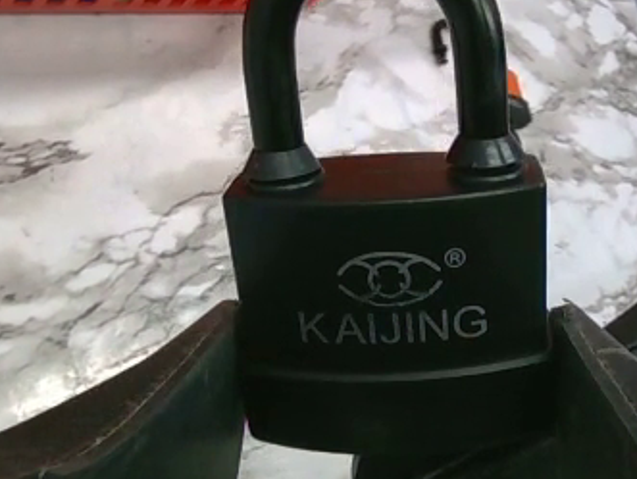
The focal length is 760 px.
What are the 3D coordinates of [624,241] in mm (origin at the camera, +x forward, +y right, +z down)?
(567, 241, 2)

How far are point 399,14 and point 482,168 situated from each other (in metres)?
0.432

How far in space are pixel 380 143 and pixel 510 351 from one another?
36.1 centimetres

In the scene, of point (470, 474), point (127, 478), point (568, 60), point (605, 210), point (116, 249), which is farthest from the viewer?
point (568, 60)

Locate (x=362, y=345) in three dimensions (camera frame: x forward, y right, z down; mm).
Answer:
(126, 8, 18)

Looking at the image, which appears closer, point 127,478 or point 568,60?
point 127,478

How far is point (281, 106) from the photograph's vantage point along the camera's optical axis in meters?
0.122

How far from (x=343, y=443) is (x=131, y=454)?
0.158 feet

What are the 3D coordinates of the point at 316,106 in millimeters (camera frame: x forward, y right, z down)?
(462, 0, -80)

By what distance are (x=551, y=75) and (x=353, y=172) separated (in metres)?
0.509

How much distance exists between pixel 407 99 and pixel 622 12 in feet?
1.035

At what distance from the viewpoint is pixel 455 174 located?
0.402ft

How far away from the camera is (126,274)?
37.4 cm

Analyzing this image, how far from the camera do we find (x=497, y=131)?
0.118 m

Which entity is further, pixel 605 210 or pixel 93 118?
pixel 605 210

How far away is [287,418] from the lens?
0.133 m

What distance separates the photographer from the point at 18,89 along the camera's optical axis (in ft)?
1.241

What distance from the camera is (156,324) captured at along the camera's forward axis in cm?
37.3

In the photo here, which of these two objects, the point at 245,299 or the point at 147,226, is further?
the point at 147,226

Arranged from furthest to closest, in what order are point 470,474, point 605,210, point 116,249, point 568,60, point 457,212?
point 568,60, point 605,210, point 116,249, point 470,474, point 457,212

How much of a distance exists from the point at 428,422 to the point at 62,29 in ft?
1.104

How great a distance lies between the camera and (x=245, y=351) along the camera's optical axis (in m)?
0.136

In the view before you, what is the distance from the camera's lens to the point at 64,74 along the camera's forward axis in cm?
39.2
